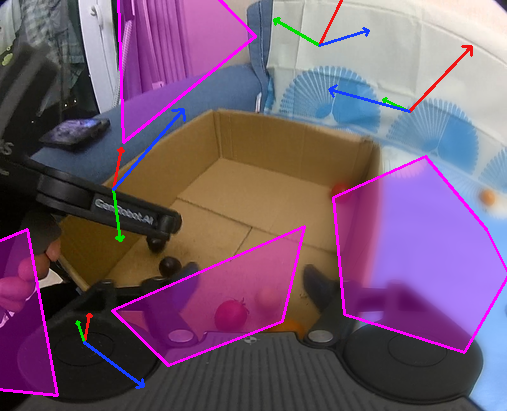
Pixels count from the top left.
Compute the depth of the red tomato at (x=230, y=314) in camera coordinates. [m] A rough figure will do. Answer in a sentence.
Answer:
From the lens, the red tomato at (x=230, y=314) is about 0.21 m away.
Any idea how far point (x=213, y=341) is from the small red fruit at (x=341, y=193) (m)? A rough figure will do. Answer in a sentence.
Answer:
Between point (x=213, y=341) and the small red fruit at (x=341, y=193), the distance is 0.33 m.
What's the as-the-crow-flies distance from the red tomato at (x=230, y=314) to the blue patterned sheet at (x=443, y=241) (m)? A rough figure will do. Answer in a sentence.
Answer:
From the red tomato at (x=230, y=314) to the blue patterned sheet at (x=443, y=241) it is 0.37 m.
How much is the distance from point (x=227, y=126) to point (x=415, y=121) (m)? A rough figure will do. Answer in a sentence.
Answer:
distance from point (x=227, y=126) to point (x=415, y=121) is roughly 0.45 m
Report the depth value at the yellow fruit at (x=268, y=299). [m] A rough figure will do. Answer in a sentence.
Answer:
The distance between the lens and the yellow fruit at (x=268, y=299) is 0.23 m.
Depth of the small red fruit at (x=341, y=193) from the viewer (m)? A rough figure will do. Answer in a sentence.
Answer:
The depth of the small red fruit at (x=341, y=193) is 0.34 m.
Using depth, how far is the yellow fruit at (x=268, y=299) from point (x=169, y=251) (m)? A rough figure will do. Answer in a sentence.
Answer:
The yellow fruit at (x=268, y=299) and point (x=169, y=251) are 0.15 m apart.
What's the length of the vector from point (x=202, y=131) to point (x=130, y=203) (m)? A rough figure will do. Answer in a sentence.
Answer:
The distance from point (x=202, y=131) to point (x=130, y=203) is 0.29 m.
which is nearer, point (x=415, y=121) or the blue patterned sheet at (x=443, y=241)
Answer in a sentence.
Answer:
For point (x=415, y=121) versus the blue patterned sheet at (x=443, y=241), closer to the camera is the blue patterned sheet at (x=443, y=241).
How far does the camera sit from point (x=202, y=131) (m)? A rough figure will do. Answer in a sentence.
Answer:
The estimated depth of point (x=202, y=131) from the camera is 0.38 m.
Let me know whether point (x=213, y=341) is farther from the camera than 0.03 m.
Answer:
Yes
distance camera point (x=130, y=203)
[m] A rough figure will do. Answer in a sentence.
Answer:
Point (x=130, y=203) is at a depth of 0.13 m.
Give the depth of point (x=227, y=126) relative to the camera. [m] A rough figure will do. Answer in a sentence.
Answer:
Seen from the camera, point (x=227, y=126) lies at a depth of 0.40 m.
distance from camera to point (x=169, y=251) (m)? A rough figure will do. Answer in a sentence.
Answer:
The distance between the camera and point (x=169, y=251) comes out to 0.30 m.
